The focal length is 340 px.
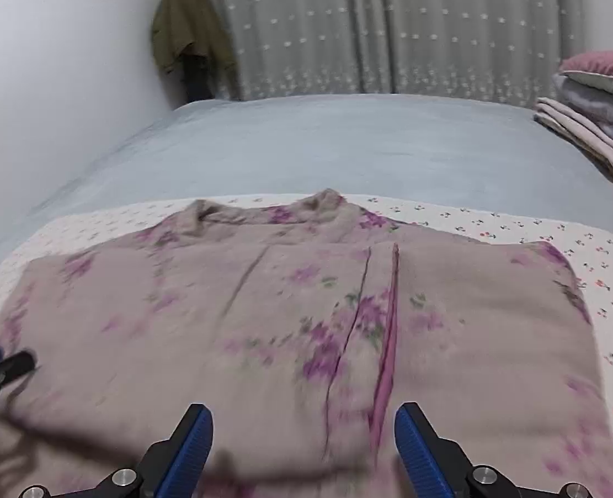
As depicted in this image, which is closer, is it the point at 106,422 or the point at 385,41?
the point at 106,422

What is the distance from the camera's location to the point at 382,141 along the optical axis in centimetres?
63.4

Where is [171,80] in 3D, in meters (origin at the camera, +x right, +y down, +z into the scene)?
(-0.895, -1.194, 1.984)

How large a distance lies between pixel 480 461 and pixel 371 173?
0.45 metres

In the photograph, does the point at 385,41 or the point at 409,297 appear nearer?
the point at 409,297

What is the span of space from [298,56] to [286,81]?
0.649 feet

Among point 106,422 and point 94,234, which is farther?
point 94,234

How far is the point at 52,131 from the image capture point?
124.8 centimetres

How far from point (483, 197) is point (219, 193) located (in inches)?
15.14

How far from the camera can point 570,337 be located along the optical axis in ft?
0.47

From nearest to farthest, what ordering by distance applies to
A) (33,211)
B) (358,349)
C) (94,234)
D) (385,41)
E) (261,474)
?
(261,474) → (358,349) → (94,234) → (33,211) → (385,41)

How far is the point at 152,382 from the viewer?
15.4cm

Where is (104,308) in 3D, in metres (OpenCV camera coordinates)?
(-0.152, 0.038, 0.218)

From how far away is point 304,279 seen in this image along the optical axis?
20.3 centimetres

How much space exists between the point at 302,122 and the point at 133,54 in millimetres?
1600

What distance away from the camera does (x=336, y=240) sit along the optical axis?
0.29 metres

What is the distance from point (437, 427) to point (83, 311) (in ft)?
0.84

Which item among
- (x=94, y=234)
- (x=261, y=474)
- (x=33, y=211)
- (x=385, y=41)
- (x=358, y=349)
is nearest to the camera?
(x=261, y=474)

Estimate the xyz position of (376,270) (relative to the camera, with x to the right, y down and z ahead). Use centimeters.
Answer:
(4.2, 1.2, 19.9)

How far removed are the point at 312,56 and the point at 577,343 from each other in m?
2.18

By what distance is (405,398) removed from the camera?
13.8 cm

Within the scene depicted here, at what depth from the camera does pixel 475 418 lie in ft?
0.39

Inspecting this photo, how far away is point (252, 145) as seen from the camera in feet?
2.34
